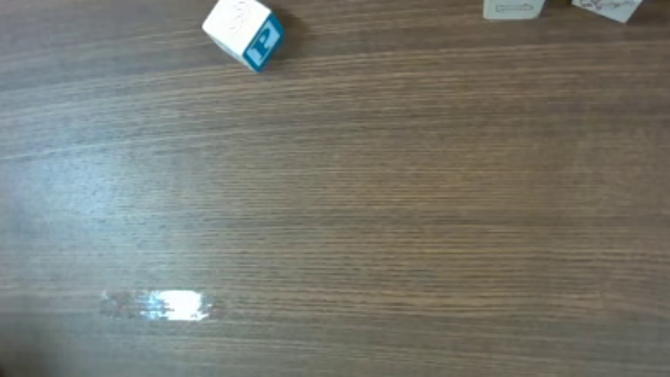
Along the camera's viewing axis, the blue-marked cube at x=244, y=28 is 31.4 centimetres out.
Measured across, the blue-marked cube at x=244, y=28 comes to 4.0 centimetres.
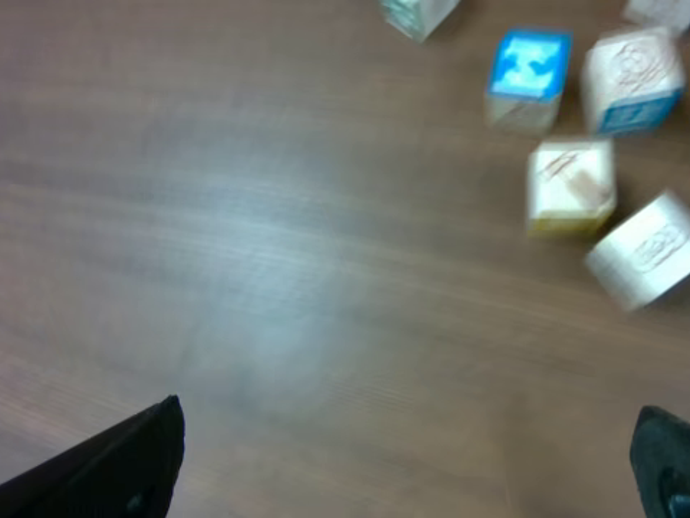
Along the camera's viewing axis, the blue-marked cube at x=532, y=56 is 20.8 centimetres out.
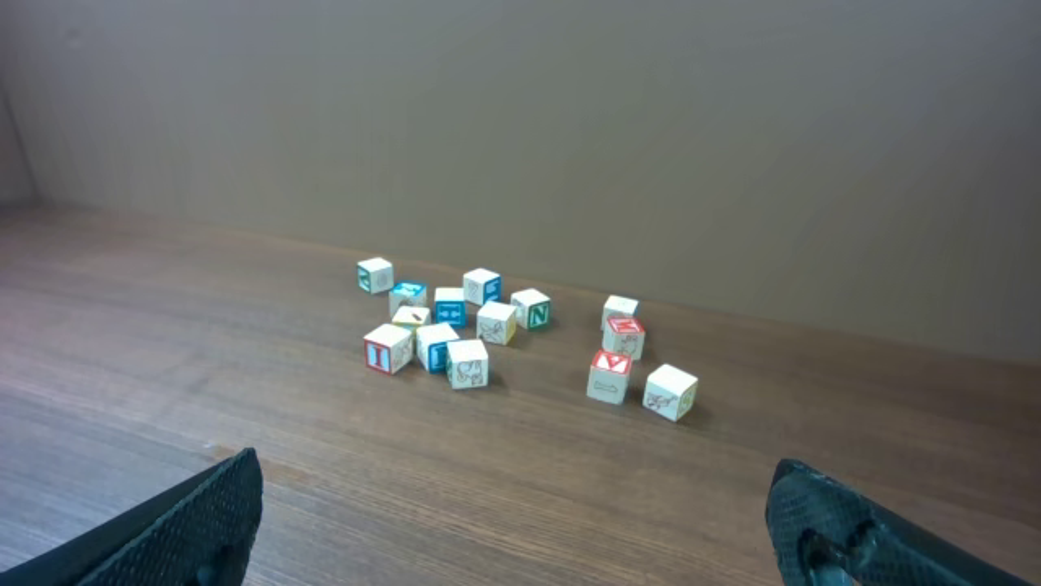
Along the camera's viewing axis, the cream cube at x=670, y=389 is 41.4 centimetres out.
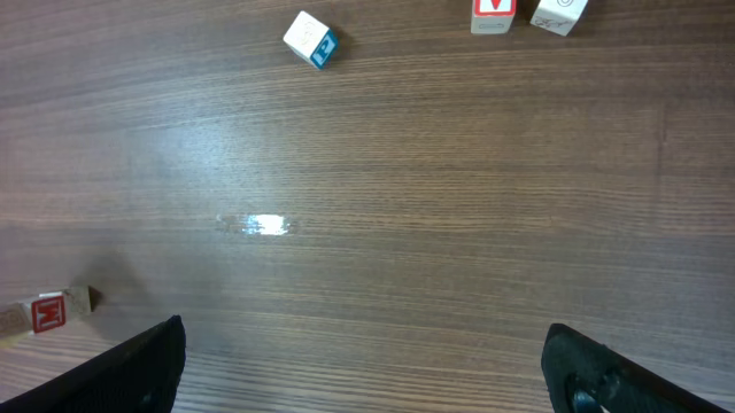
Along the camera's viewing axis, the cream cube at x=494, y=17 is 28.8 centimetres out.
